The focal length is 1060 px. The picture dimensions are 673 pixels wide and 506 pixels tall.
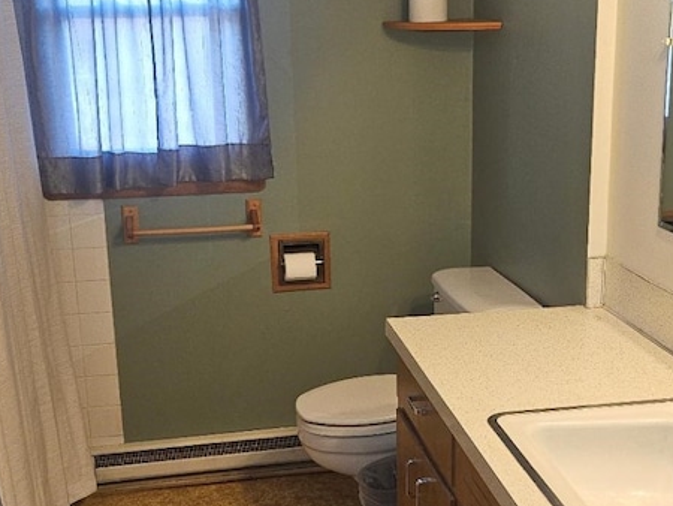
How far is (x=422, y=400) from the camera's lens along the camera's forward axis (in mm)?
2298

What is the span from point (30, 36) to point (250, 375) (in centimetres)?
130

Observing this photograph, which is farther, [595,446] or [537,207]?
[537,207]

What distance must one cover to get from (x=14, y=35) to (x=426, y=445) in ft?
5.40

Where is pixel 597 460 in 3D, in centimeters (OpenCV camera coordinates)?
(48, 38, 193)

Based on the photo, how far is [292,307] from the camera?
3627 millimetres

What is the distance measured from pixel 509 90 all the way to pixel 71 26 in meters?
1.32

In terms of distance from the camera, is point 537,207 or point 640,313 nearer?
point 640,313

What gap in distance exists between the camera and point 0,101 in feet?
9.21

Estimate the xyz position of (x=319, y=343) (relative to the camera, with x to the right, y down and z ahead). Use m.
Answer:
(-0.06, 0.31, 3.67)

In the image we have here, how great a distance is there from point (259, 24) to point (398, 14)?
1.51ft

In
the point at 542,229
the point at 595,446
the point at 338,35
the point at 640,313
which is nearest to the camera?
the point at 595,446

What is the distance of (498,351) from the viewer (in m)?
2.33

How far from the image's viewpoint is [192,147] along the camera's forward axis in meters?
3.38

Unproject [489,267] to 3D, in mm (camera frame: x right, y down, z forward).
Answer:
(492, 45, 3393)

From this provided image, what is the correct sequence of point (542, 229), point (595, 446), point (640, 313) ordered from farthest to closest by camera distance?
1. point (542, 229)
2. point (640, 313)
3. point (595, 446)

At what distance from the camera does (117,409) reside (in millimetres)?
3607

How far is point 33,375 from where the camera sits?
296 centimetres

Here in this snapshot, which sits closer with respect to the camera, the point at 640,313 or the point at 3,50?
the point at 640,313

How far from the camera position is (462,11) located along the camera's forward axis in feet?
11.3

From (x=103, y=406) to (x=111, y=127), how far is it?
947mm

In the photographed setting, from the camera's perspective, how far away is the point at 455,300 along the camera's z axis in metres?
3.03

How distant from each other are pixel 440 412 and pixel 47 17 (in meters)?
1.84
